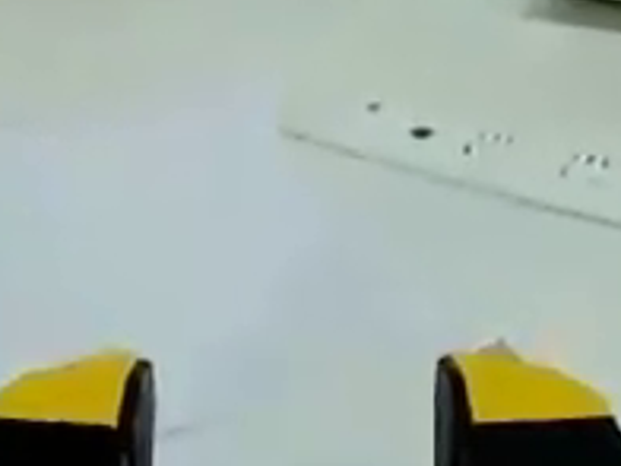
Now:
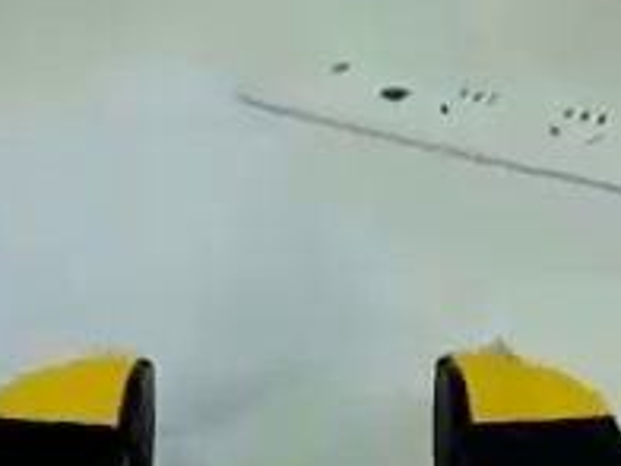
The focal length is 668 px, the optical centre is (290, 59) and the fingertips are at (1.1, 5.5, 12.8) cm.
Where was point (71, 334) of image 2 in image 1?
[88, 333]
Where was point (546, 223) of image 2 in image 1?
[549, 251]
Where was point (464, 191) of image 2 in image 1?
[467, 220]
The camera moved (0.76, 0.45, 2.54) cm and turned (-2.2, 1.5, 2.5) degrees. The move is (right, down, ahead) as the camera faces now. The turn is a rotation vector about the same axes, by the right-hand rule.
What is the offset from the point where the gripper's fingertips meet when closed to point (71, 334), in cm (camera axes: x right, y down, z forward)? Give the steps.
Match in image 1: (88, 333)
Lens distortion: too large to triangulate
Estimated depth ~ 15.3 cm
Right of the camera ~ -5.6 cm
Down from the camera ~ 7.0 cm
From the fingertips = (right, down, depth) - fingertips = (-5.6, 7.0, 15.3) - (1.1, 5.5, 12.8) = (-6.7, 1.5, 2.5) cm
Between the fingers? no
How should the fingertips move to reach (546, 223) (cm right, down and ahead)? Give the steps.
Match in image 1: (549, 251)
Lens distortion: too large to triangulate
Estimated depth ~ 17.4 cm
Right of the camera ~ 7.2 cm
Down from the camera ~ 4.6 cm
From the fingertips = (right, down, depth) - fingertips = (7.2, 4.6, 17.4) - (1.1, 5.5, 12.8) = (6.1, -0.9, 4.6) cm
Between the fingers? no
